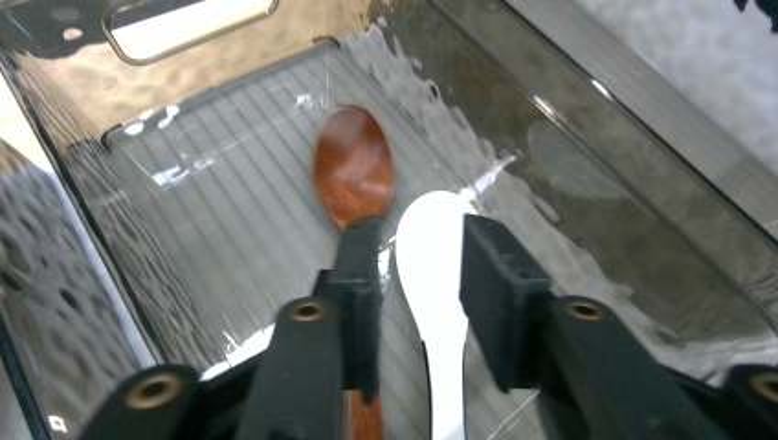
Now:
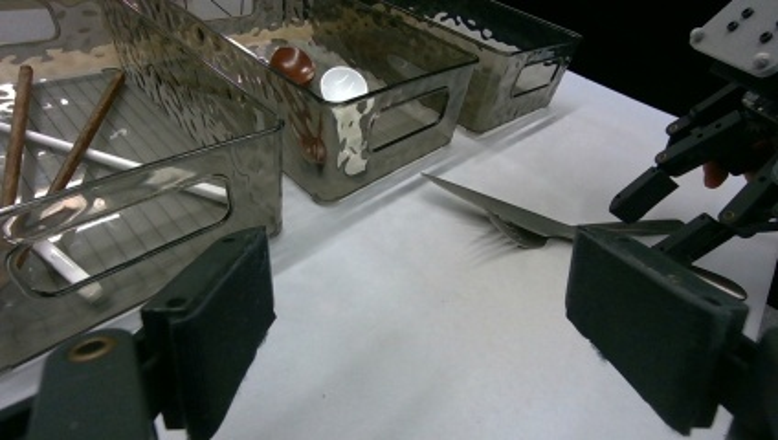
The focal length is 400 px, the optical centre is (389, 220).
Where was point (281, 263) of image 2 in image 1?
out of view
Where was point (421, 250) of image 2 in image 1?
out of view
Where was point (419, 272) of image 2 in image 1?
out of view
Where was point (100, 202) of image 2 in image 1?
out of view
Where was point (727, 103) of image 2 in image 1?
out of view
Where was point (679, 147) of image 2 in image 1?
out of view
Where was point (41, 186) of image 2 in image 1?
out of view
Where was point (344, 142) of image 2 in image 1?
out of view
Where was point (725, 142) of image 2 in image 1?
out of view
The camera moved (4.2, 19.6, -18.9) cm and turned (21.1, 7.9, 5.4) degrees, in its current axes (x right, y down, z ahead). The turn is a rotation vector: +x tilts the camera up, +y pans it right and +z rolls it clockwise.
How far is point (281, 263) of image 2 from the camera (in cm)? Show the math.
Match in image 1: out of view, so can't triangulate
Depth ≈ 22.9 cm
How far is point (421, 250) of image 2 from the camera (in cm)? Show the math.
Match in image 1: out of view, so can't triangulate
Depth ≈ 25.4 cm
